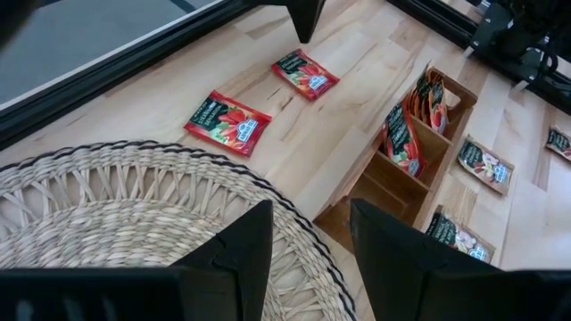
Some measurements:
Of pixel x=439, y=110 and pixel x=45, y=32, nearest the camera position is pixel x=439, y=110.
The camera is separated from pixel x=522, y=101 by 48.4cm.
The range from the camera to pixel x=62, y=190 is 23.9cm.
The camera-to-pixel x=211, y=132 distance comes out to 30.4cm.
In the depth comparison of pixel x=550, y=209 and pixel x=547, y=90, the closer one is pixel x=550, y=209.
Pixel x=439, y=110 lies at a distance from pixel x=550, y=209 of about 20.6cm.
